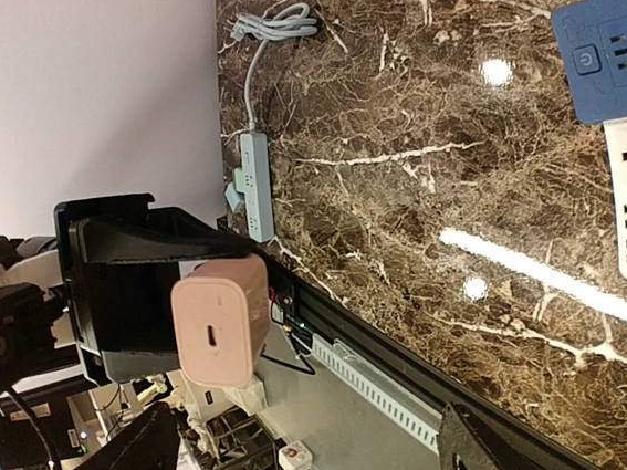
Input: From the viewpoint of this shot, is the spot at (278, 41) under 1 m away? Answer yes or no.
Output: yes
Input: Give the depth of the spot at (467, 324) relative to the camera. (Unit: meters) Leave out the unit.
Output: 0.339
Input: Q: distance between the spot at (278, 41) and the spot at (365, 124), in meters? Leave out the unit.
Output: 0.205
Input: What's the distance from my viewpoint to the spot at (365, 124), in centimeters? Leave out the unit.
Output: 38.9
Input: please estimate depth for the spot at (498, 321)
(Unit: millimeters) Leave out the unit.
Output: 309
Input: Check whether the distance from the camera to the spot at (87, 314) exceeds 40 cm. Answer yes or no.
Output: no
